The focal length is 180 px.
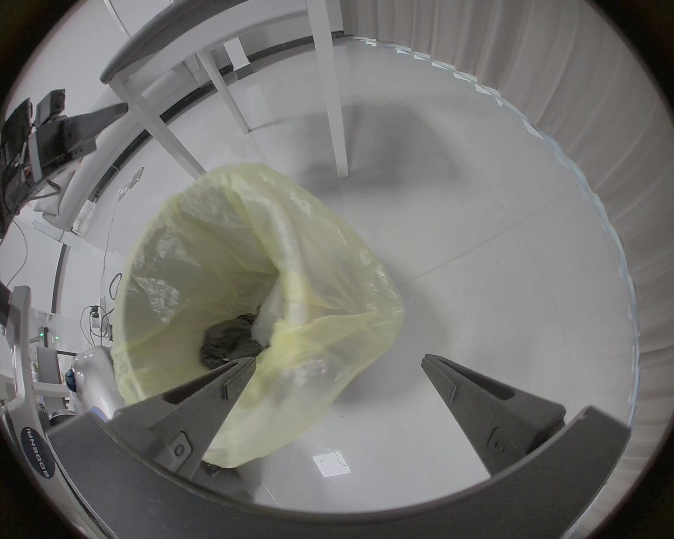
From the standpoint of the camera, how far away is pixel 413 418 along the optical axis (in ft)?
0.840

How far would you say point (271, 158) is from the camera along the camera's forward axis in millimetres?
484

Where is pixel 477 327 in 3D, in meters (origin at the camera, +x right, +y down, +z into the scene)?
(0.270, 0.109, 0.285)

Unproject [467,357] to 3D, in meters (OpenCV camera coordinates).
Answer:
(0.242, 0.161, 0.274)

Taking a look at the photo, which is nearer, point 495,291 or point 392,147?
point 495,291

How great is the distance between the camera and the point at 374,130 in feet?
1.525

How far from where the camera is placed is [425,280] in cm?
32.6

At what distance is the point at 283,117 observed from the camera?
21.93 inches

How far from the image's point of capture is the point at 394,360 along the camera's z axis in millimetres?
294

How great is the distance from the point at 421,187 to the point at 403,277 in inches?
8.91

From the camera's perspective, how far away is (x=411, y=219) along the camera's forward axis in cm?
36.5

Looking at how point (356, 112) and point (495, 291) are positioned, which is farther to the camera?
point (356, 112)

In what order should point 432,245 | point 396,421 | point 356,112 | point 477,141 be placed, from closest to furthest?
point 396,421
point 432,245
point 477,141
point 356,112

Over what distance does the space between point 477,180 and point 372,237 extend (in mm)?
339

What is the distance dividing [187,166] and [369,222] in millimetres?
431

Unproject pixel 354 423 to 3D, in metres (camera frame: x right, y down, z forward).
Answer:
(0.032, 0.278, 0.268)

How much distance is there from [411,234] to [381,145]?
0.956 feet

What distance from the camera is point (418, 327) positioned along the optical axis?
0.305 m

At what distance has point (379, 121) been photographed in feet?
1.566

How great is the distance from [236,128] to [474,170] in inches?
35.03

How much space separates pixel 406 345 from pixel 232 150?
804 millimetres

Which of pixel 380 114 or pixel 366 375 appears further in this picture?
pixel 380 114

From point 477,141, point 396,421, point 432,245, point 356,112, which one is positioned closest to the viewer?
point 396,421
